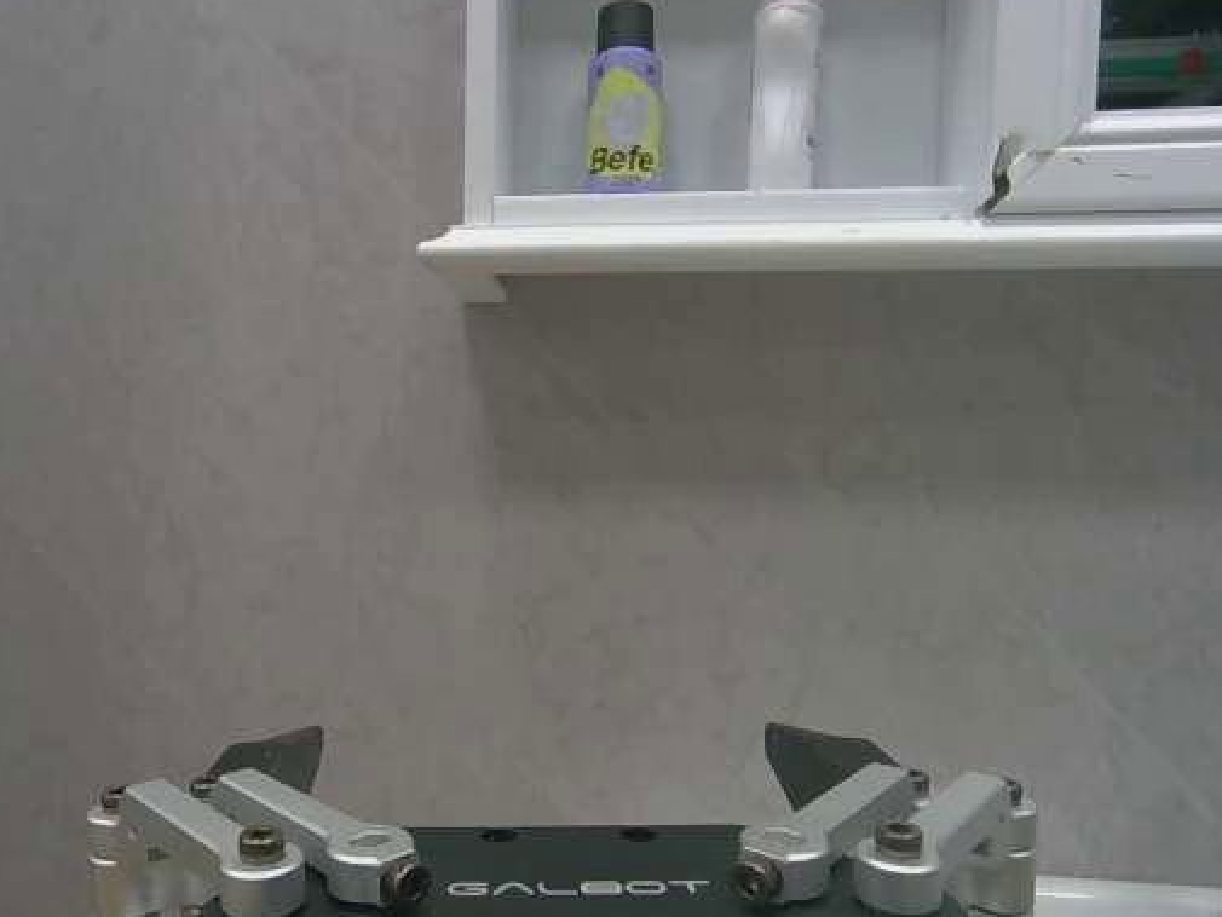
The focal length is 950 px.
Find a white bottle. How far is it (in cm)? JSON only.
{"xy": [787, 54], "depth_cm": 53.6}
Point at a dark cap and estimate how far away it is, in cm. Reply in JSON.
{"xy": [625, 22], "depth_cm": 55.0}
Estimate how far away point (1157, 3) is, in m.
0.503
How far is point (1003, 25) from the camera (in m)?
0.472
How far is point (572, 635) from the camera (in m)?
0.637
